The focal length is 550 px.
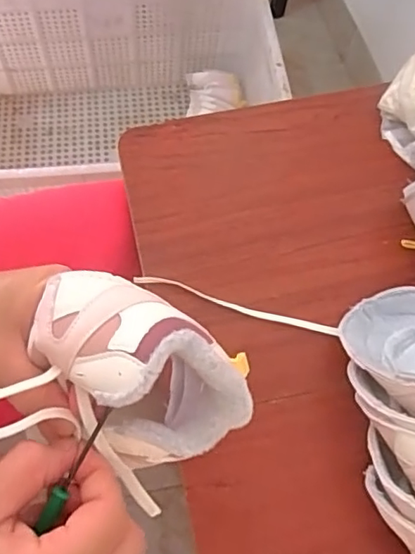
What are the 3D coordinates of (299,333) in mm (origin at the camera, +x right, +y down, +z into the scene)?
(77, 45, 496)

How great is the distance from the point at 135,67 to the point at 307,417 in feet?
2.965

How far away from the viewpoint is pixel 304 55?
1.365 m

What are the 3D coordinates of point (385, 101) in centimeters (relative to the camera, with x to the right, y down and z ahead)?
(18.4, -18.4, 56.9)

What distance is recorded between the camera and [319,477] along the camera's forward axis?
18.24 inches

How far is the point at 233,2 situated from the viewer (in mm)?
990

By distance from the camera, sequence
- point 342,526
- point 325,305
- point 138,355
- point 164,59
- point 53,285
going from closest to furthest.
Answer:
point 138,355 → point 53,285 → point 342,526 → point 325,305 → point 164,59

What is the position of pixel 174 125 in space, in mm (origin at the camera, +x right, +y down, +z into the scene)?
(-34, -161, 564)

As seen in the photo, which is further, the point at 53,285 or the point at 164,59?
the point at 164,59

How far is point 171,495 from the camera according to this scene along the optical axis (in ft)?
3.139

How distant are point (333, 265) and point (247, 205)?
9.7 centimetres

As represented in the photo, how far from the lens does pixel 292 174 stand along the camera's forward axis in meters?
0.554

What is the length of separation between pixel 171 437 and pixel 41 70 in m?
1.057

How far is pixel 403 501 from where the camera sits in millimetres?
404

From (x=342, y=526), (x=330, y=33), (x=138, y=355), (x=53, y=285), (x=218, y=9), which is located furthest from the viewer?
(x=330, y=33)

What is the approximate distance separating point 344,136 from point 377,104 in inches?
2.06

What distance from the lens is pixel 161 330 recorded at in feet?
0.851

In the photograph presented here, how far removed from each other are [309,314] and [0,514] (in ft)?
1.065

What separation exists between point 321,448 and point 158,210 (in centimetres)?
24.6

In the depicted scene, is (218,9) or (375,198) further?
(218,9)

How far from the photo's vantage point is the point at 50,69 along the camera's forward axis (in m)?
1.112

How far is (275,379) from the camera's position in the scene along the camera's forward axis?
484 mm
